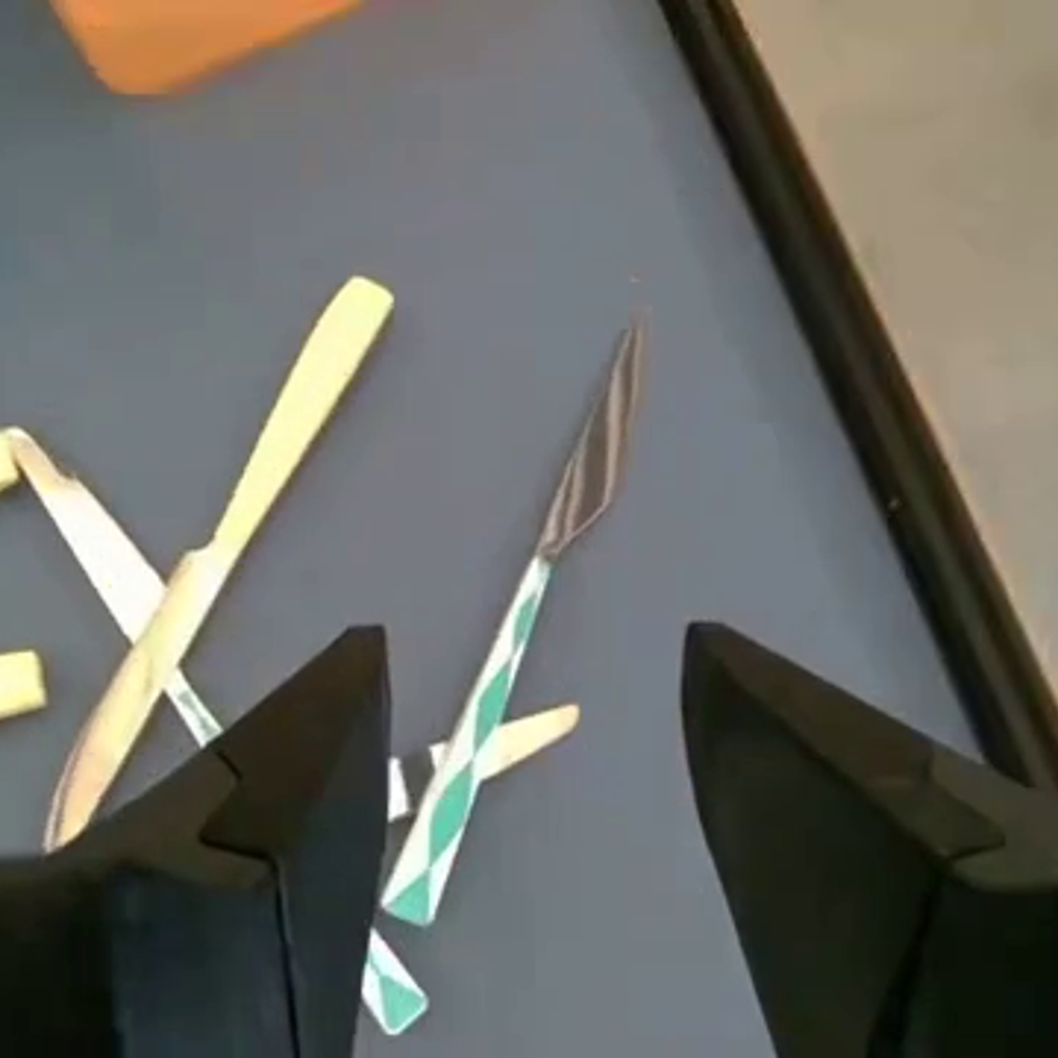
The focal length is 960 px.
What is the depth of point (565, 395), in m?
0.347
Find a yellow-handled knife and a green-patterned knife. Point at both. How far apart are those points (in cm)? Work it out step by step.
Yellow-handled knife: pixel (354, 321), depth ≈ 34.2 cm
Green-patterned knife: pixel (589, 486), depth ≈ 33.7 cm
Offset across the image ≈ 10.2 cm
Depth offset = 34.2 - 33.7 = 0.5 cm
Straight-line distance = √(offset across the image² + depth offset²) = √(10.2² + 0.5²) = 10.2 cm
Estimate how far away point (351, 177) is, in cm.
37.0
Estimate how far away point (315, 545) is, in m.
0.324
